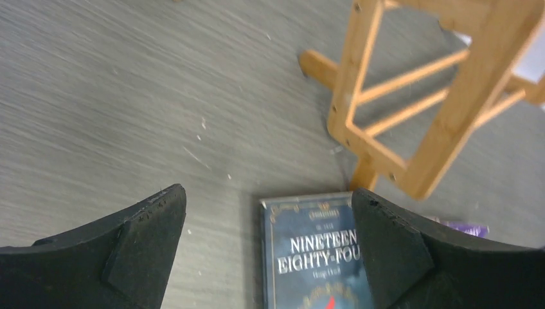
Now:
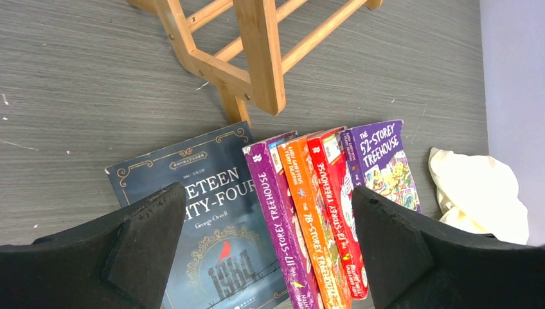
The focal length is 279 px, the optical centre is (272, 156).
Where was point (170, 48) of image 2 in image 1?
[321, 113]
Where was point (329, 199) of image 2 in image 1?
hidden
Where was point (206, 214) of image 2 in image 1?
[324, 267]
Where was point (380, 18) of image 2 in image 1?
[478, 129]
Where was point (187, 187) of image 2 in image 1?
[317, 238]
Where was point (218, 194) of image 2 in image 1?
[338, 252]
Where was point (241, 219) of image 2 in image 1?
[349, 281]
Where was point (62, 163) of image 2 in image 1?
[223, 185]
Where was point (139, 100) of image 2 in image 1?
[289, 149]
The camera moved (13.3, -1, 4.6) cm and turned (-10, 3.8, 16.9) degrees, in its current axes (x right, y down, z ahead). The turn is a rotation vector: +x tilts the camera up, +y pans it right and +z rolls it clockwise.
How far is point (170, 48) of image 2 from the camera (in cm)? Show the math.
Same point in image 1: (321, 113)
Lens distortion: small
Without the rotation = (321, 113) rotated by (10, -3.8, -16.9) degrees = (282, 52)
Parallax in x = 282 - 170 = 112 px
Pixels from centre = 282 - 272 = 10 px
Depth = (focal length × move right - pixels from centre × move ahead) / parallax = (279 × 13.3 - 10 × 4.6) / 112 = (3710.7 - 46) / 112 = 3664.7 / 112 = 32.7 cm
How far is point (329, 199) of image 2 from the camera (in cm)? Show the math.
Same point in image 1: hidden, so can't triangulate
Estimated depth ≈ 31.8 cm
